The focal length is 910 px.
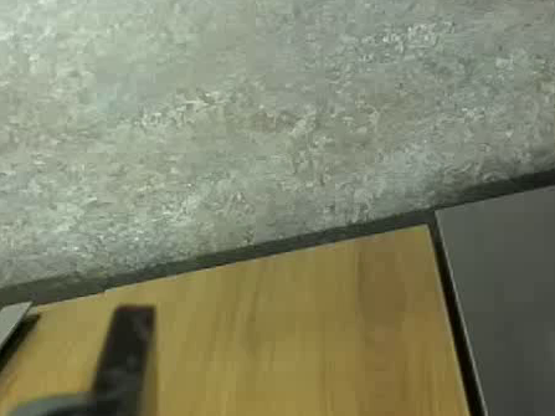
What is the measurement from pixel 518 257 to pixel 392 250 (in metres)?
0.188

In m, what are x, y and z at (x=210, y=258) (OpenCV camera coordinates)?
(-0.102, 0.077, 1.362)

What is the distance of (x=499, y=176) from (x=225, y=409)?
0.602 metres

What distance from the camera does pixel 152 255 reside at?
1369 mm

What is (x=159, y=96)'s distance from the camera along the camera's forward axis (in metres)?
1.286

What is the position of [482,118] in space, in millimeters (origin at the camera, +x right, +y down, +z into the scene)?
(277, -122, 1266)

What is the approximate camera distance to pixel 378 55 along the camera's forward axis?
1245 millimetres

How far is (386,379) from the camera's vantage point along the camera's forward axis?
0.851 meters

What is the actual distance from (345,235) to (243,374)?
441 millimetres

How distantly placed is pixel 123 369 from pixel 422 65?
1157mm

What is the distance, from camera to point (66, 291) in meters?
1.376

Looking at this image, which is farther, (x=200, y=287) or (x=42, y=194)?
(x=42, y=194)

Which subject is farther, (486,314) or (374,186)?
(374,186)

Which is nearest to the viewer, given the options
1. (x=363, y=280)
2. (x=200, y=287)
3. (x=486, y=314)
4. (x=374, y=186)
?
(x=486, y=314)

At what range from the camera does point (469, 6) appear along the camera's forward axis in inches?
47.91

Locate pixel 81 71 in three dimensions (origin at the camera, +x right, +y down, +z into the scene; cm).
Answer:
(-28.0, -19.4, 128.2)

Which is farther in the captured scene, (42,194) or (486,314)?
(42,194)

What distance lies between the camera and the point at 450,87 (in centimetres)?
125.4

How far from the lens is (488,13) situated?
121.9 centimetres

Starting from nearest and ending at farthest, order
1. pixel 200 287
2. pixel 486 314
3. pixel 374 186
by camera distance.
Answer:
1. pixel 486 314
2. pixel 200 287
3. pixel 374 186

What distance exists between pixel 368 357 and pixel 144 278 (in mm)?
548

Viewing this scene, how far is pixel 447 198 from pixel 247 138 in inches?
11.61

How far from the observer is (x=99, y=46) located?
126.8 cm
